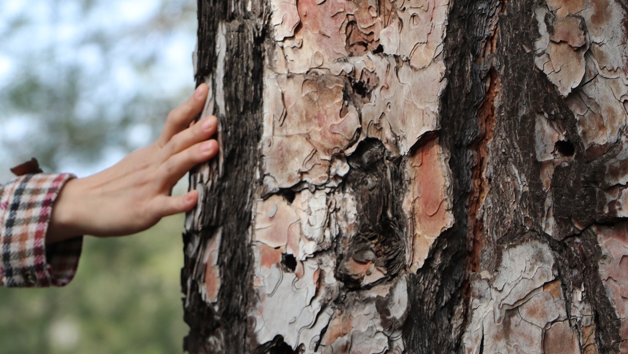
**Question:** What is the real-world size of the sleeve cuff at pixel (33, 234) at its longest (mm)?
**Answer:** It's 93 millimeters long.

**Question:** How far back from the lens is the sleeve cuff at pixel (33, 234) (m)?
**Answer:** I'd say 0.718 meters.

